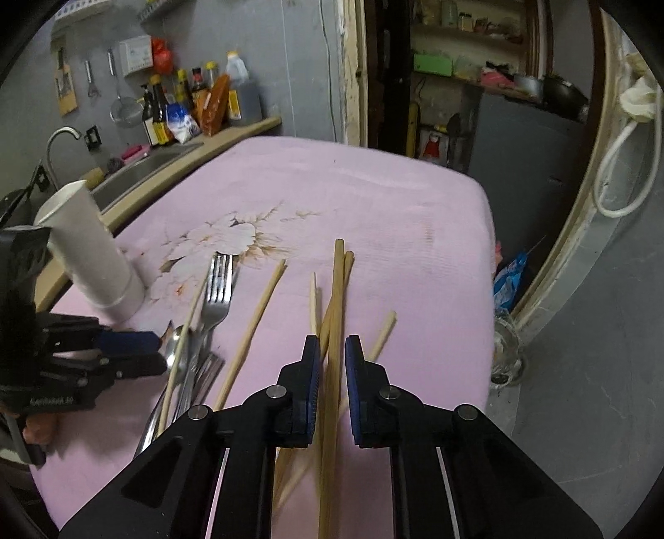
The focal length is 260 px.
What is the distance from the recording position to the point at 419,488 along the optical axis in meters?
0.04

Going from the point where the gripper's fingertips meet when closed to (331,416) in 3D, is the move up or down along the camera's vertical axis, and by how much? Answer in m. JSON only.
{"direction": "down", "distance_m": 0.040}

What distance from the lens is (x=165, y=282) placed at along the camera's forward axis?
0.701ft

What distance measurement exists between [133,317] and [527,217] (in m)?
1.26

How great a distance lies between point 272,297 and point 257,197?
163 millimetres

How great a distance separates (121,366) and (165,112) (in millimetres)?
809

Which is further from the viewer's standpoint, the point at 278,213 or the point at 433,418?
the point at 278,213

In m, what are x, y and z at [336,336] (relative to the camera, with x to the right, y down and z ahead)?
(0.005, 0.038, 0.162)

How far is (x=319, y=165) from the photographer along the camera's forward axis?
348 millimetres

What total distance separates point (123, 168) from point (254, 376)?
0.91 m

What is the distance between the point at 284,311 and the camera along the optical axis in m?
0.19

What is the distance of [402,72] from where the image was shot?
981 mm

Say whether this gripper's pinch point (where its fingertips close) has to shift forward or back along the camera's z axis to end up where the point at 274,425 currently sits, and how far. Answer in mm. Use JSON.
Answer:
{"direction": "back", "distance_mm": 62}

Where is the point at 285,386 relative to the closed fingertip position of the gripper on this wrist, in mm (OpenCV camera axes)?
(-17, 2, -46)

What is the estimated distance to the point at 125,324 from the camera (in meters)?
0.18

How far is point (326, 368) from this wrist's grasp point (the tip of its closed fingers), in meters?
0.03

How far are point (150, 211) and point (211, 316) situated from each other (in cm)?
27.0

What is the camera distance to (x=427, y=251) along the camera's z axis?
21.6 centimetres

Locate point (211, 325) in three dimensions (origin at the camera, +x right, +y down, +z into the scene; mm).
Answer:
(-94, 39, 185)

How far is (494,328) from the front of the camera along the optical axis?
6.58 inches

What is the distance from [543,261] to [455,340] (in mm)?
865

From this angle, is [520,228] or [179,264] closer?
[179,264]

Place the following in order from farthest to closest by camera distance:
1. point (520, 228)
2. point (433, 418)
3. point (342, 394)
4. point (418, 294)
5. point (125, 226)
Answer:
point (520, 228) > point (125, 226) > point (418, 294) > point (342, 394) > point (433, 418)

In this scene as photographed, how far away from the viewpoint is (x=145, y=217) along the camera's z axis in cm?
31.5

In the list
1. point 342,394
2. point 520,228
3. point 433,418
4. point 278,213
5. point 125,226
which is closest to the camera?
point 433,418

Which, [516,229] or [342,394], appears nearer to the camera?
[342,394]

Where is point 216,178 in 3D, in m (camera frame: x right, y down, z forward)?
(-0.183, -0.160, 0.364)
